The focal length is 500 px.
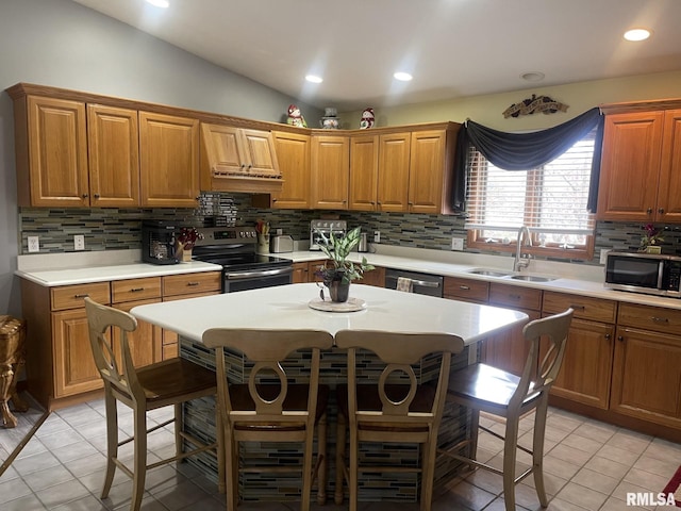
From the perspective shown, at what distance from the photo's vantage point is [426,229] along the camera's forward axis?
16.2 ft

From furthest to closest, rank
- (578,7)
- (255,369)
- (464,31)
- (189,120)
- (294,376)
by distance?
1. (189,120)
2. (464,31)
3. (578,7)
4. (294,376)
5. (255,369)

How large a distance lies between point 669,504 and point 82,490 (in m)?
2.83

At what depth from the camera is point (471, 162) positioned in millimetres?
4602

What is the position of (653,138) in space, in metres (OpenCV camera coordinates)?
(2.01, -0.75, 3.23)

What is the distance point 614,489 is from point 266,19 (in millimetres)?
3554

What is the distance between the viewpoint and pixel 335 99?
16.9 feet

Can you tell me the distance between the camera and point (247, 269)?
4.18m

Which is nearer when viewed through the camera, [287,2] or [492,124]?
[287,2]

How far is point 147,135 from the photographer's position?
384 centimetres

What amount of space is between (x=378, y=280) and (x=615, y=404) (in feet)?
6.78

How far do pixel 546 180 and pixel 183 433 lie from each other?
10.9ft

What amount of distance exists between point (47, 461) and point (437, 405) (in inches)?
84.7

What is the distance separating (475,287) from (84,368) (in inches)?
112

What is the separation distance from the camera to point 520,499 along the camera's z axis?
243 centimetres

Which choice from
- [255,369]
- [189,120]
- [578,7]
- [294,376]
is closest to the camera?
[255,369]

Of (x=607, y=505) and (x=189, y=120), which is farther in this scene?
(x=189, y=120)

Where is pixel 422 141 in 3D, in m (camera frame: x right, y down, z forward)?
(0.75, -1.04, 4.54)

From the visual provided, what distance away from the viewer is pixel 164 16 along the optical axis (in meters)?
3.71

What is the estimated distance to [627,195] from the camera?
3.35 meters

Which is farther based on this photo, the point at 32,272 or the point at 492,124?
the point at 492,124

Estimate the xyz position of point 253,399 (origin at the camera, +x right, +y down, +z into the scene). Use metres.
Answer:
(-0.32, 0.54, 1.88)

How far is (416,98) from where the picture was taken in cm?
475
